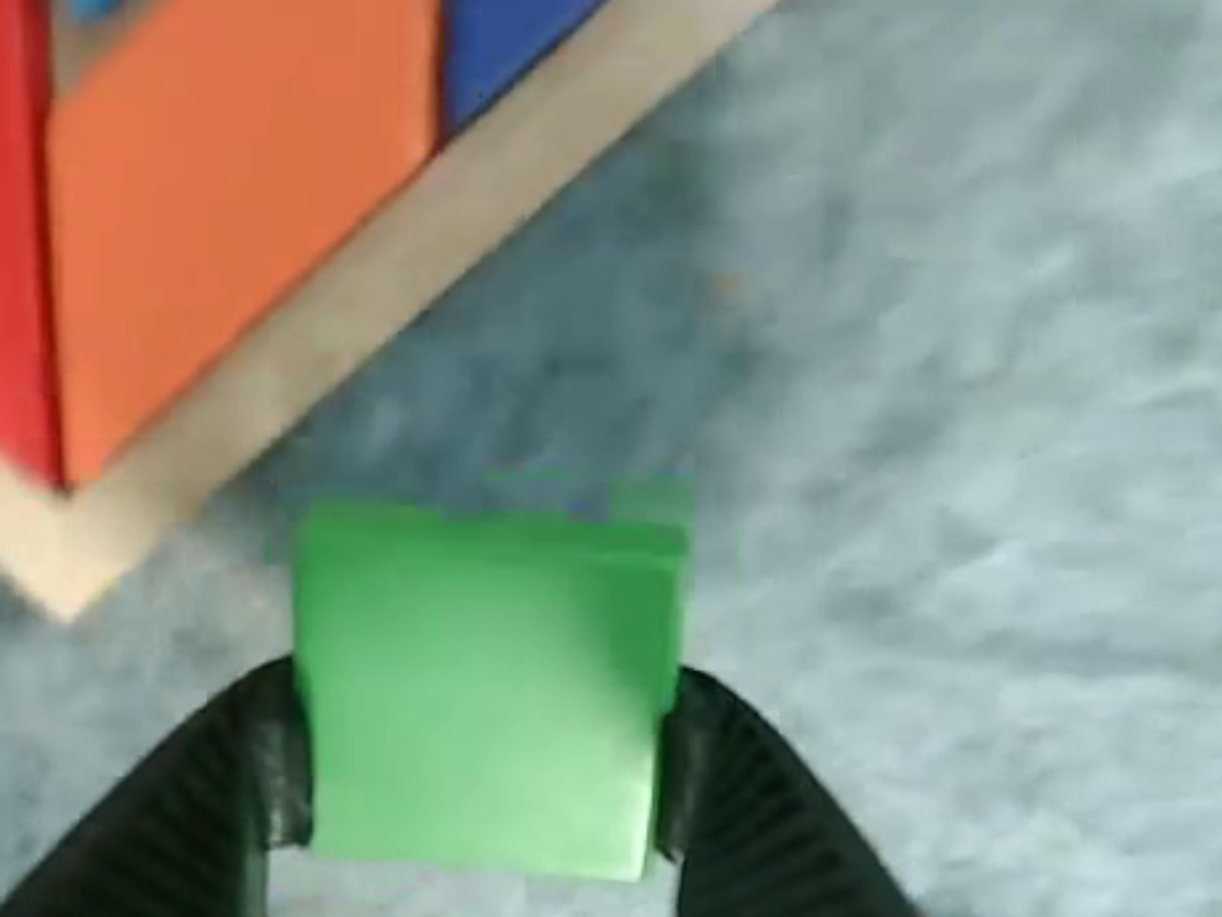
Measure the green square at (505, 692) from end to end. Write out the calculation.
Actual size ~ 3.5 cm
Opposite edges: (302, 680), (669, 703)
Apparent size = sqrt((669 - 302)**2 + (703 - 680)**2) = 368 px
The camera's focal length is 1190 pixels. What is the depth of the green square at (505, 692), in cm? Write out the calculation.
Distance = focal length * actual size / apparent size = 1190 * 3.5 / 368 = 11.3 cm
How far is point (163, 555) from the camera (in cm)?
13.1
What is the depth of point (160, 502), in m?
0.13
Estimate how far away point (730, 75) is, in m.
0.12
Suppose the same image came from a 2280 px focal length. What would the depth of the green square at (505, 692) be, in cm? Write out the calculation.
Distance = focal length * actual size / apparent size = 2280 * 3.5 / 368 = 21.7 cm
